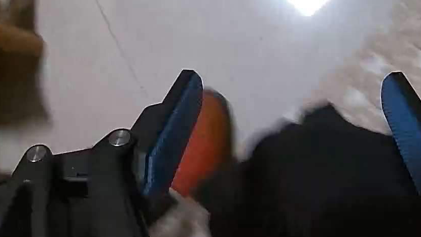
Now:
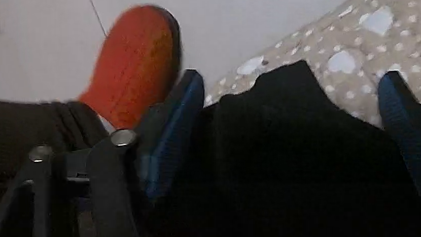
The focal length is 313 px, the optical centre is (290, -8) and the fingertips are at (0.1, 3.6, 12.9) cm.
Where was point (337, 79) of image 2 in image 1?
[350, 107]
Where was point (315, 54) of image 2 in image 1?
[333, 94]
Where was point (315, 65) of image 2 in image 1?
[334, 101]
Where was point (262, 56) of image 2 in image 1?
[298, 104]
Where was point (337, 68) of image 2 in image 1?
[349, 101]
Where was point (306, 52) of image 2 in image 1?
[327, 94]
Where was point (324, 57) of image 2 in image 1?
[340, 95]
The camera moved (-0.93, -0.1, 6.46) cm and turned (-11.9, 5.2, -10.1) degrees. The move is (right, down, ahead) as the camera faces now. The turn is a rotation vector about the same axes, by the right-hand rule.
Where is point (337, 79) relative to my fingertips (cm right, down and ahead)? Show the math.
Match in image 1: (350, 107)
Lens distortion: too large to triangulate
Estimated depth ≈ 13.1 cm
Right of the camera ≈ 2.0 cm
Down from the camera ≈ 3.8 cm
Offset = (right, down, depth) − fingertips = (2.0, 3.8, 13.1) − (0.1, 3.6, 12.9) = (1.9, 0.2, 0.2) cm
Would the fingertips close on that exact spot? yes
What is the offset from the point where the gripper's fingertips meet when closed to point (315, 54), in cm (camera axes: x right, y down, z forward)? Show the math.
Match in image 1: (333, 94)
Lens distortion: too large to triangulate
Estimated depth ≈ 14.7 cm
Right of the camera = (x − centre x) × depth ÷ focal length = (315 − 290) × 14.7 ÷ 313 = 1.2 cm
Down from the camera = (y − centre y) × depth ÷ focal length = (54 − (-8)) × 14.7 ÷ 313 = 2.9 cm
Offset = (right, down, depth) − fingertips = (1.2, 2.9, 14.7) − (0.1, 3.6, 12.9) = (1.1, -0.7, 1.8) cm
Would the fingertips close on that exact spot? no
